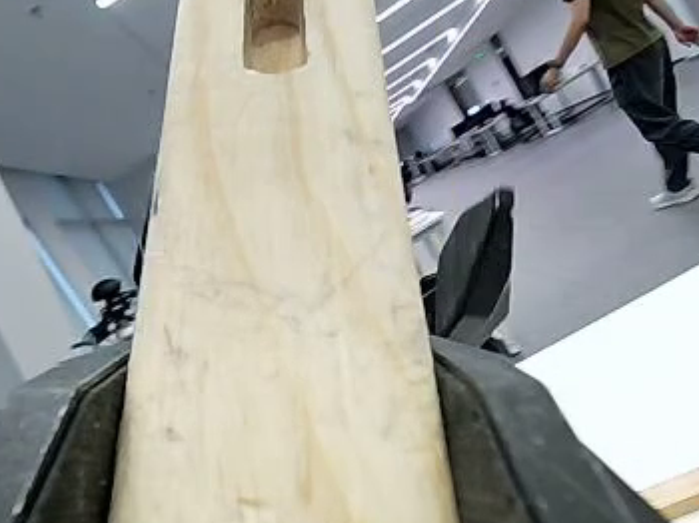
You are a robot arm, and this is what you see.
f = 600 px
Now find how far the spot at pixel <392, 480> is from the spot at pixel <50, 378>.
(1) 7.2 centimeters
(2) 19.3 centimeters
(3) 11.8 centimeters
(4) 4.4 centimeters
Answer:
4
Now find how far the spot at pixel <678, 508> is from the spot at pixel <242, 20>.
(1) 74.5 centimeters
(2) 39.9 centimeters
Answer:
2
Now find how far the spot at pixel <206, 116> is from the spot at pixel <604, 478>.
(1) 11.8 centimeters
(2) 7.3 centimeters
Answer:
2
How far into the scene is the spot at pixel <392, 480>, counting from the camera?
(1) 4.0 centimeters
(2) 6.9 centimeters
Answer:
2
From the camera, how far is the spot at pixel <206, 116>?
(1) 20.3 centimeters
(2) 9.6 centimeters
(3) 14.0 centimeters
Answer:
2
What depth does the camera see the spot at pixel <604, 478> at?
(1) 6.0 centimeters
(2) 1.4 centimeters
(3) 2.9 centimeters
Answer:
1
